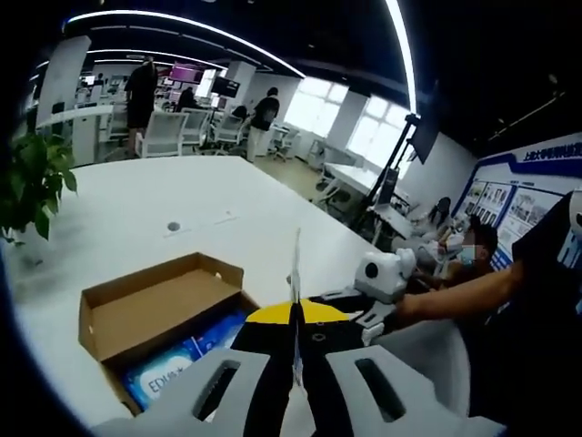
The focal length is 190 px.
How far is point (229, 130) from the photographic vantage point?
3.024 metres

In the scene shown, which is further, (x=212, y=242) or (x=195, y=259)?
(x=212, y=242)

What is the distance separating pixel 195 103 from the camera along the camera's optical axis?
2.171 m

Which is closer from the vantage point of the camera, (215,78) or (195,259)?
(195,259)

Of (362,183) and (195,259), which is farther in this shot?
(362,183)

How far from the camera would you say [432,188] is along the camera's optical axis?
380.9 centimetres

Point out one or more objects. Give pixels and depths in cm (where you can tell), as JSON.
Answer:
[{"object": "plant", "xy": [32, 182]}, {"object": "white tabletop", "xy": [182, 200], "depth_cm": 59.5}, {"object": "box", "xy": [155, 309], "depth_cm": 22.6}, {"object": "blue packet", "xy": [177, 360], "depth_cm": 18.8}]

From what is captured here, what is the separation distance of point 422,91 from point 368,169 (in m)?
2.398

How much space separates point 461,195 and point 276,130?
193.43 inches

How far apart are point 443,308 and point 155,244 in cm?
64.1

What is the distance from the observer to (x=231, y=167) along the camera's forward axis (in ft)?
3.354

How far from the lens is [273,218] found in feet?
2.428

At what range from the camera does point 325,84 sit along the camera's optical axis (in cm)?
475.0

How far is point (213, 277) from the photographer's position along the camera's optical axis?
0.353 m

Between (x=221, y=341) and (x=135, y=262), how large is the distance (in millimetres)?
286

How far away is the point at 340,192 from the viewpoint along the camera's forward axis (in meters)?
2.743

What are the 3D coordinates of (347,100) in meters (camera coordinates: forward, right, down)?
(4.544, 1.397, -3.237)

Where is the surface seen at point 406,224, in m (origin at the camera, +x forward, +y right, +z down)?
(1.053, 0.674, 0.047)
